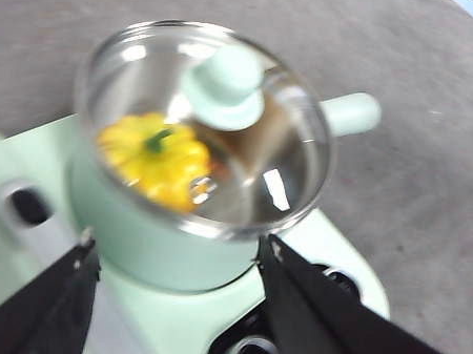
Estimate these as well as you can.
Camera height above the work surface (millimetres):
350
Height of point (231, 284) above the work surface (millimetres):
55
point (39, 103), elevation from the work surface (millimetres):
0
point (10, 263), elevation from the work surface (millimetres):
91
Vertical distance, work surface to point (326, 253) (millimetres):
54
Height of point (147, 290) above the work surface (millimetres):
57
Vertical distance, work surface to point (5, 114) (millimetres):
0
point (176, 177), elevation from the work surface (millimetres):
108
